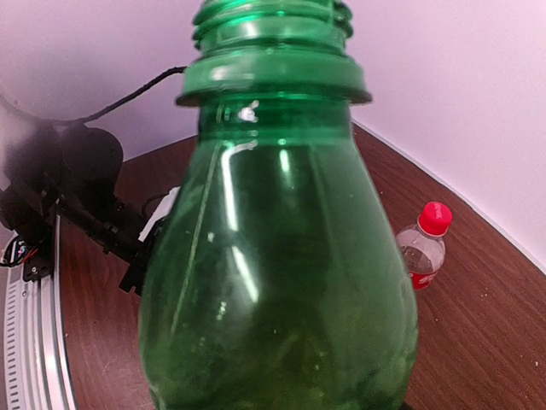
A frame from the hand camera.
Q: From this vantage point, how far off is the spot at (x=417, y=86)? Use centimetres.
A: Approximately 50.6 cm
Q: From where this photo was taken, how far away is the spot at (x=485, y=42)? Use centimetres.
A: Approximately 34.0 cm
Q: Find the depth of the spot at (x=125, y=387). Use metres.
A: Approximately 0.267 m
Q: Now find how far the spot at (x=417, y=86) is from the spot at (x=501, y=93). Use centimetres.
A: Approximately 18.2 cm
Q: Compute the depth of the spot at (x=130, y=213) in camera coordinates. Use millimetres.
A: Approximately 280 mm
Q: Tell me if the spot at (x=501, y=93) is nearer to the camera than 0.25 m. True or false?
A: False
